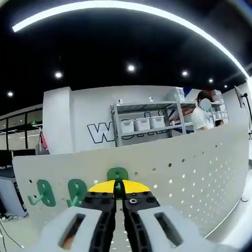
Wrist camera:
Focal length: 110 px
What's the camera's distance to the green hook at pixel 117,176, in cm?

12.1 cm.

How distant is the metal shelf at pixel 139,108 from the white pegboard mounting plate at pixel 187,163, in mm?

2411 mm.

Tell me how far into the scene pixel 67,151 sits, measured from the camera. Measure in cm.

202.8 cm.

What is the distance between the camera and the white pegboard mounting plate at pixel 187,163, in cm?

15.0 cm.

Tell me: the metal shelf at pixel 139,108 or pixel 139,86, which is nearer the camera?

The metal shelf at pixel 139,108.

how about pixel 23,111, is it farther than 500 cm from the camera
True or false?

False.

